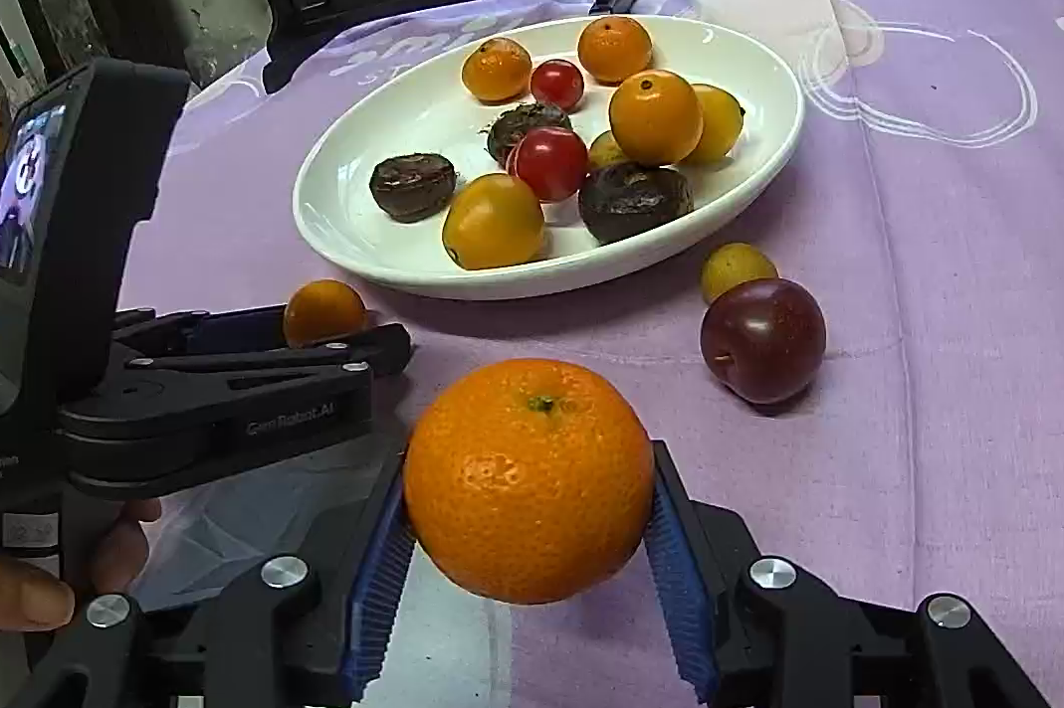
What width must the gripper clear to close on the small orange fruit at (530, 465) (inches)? About 1.7 inches.
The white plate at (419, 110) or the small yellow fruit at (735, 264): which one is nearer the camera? The small yellow fruit is closer.
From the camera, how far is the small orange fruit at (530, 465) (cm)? I'd estimate 9.5 centimeters.
